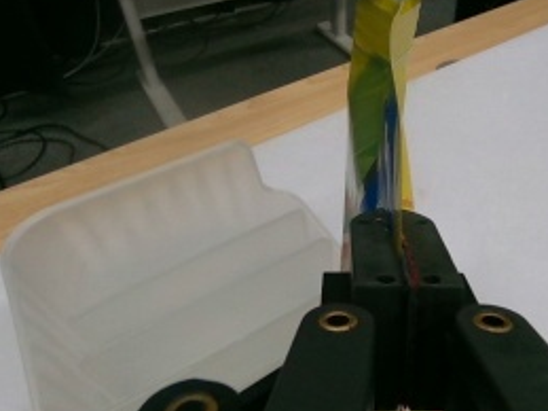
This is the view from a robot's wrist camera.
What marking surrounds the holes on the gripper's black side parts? The holes are edged with brass-coloured rings.
Can you tell me which is farther away, the ribbed tray located at x=149, y=287 or the point at x=295, y=18? the point at x=295, y=18
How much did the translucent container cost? The photo can't show that.
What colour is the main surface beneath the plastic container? White, with a wooden edge
